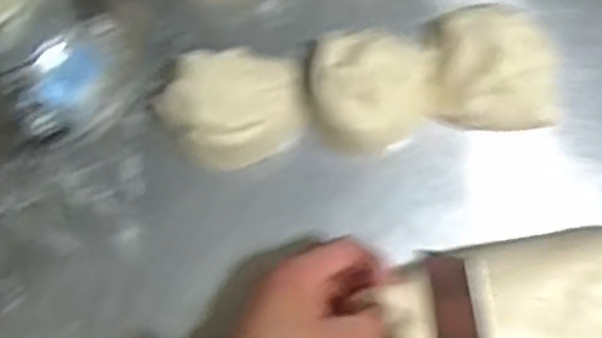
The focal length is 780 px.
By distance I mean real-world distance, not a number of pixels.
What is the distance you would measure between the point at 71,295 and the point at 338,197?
0.196 metres

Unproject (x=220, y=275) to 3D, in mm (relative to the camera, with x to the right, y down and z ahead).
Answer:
(-56, 74, 559)

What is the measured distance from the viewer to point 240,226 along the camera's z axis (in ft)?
1.831

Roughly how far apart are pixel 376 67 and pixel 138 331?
24.3cm

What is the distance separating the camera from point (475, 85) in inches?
21.53

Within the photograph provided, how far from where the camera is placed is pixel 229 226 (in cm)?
55.8

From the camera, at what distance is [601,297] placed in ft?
1.582

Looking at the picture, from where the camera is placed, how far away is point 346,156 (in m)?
0.554

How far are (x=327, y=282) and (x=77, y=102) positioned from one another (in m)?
0.228

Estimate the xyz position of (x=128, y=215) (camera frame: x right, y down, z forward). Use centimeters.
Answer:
(-12.2, 3.2, 56.9)

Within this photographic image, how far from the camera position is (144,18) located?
57.0cm

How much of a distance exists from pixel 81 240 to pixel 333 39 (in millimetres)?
228

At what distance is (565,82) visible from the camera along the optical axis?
23.73 inches

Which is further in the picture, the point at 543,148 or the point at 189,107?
the point at 543,148

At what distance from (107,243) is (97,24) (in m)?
0.157

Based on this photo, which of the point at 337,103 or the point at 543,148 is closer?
the point at 337,103

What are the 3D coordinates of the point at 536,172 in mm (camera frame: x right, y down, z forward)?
(183, 2, 596)

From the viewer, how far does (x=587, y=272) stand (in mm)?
485

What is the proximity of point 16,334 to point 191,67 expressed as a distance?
0.710ft

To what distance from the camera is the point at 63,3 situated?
0.559 m
